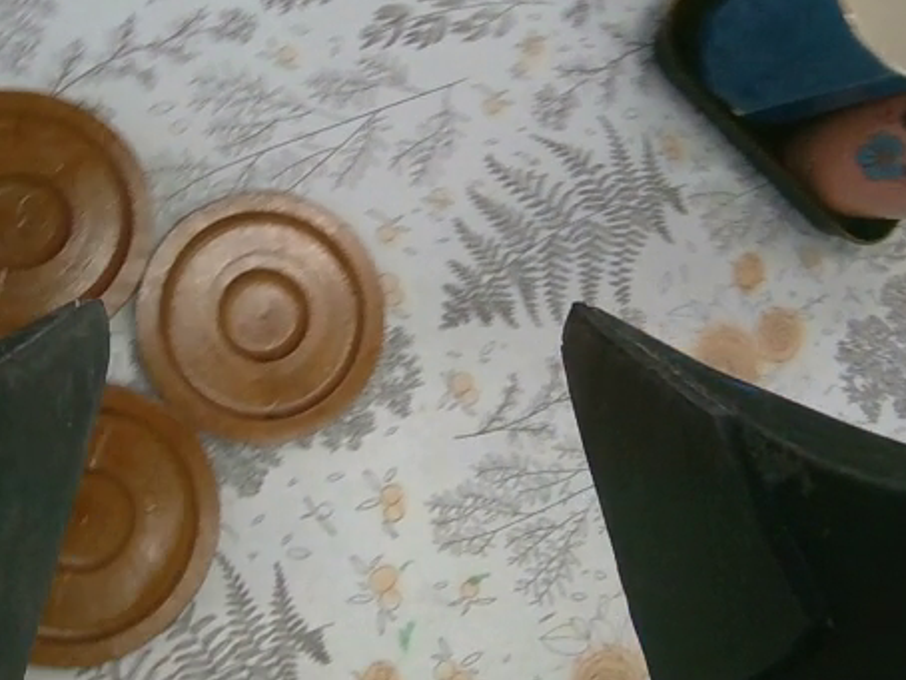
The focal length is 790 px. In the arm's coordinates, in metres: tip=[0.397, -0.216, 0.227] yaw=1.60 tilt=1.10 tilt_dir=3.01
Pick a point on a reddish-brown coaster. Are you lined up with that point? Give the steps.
Reddish-brown coaster: at (260, 308)
Where the gripper would land if lowered vertically: (201, 352)
Gap right in the image: about 0.025 m
Gap up in the image: about 0.020 m
Image right, in the arm's axes = (cos(yaw), sin(yaw)) = (cos(1.60), sin(1.60)) = (-0.029, 1.000)
Image up, in the arm's axes = (-sin(yaw), cos(yaw)) = (-1.000, -0.029)
Move = gap right * image right + gap up * image up = 0.025 * (-0.029, 1.000) + 0.020 * (-1.000, -0.029) = (-0.021, 0.024) m
New position = tip + move = (0.397, -0.216) + (-0.021, 0.024) = (0.376, -0.192) m
Distance to move = sqrt((-0.021)^2 + 0.024^2) = 0.032 m
Lined up (within 0.02 m)? 0.032 >= 0.02, so no
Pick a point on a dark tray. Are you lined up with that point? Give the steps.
Dark tray: at (761, 140)
Where the gripper would land if lowered vertically: (201, 352)
Gap right in the image: about 0.295 m
Gap up in the image: about 0.118 m
Image right, in the arm's axes = (cos(yaw), sin(yaw)) = (cos(1.60), sin(1.60)) = (-0.029, 1.000)
Image up, in the arm's axes = (-sin(yaw), cos(yaw)) = (-1.000, -0.029)
Move = gap right * image right + gap up * image up = 0.295 * (-0.029, 1.000) + 0.118 * (-1.000, -0.029) = (-0.127, 0.292) m
New position = tip + move = (0.397, -0.216) + (-0.127, 0.292) = (0.270, 0.076) m
Distance to move = sqrt((-0.127)^2 + 0.292^2) = 0.318 m
Lined up (within 0.02 m)? 0.318 >= 0.02, so no
